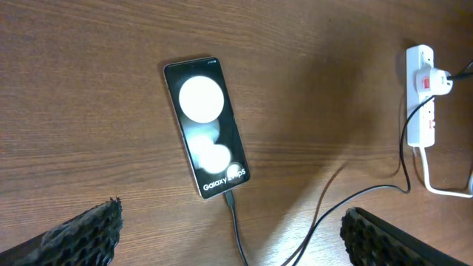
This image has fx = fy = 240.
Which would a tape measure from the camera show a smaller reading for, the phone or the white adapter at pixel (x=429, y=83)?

The phone

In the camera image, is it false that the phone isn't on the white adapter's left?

Yes

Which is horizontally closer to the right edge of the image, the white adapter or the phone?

The white adapter

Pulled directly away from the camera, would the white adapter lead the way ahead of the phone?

Yes

